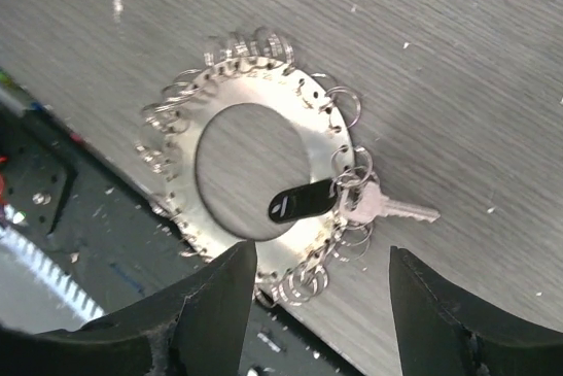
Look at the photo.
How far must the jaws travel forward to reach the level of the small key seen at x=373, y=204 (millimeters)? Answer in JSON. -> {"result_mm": 64}
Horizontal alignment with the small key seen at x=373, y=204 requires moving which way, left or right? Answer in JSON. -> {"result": "right"}
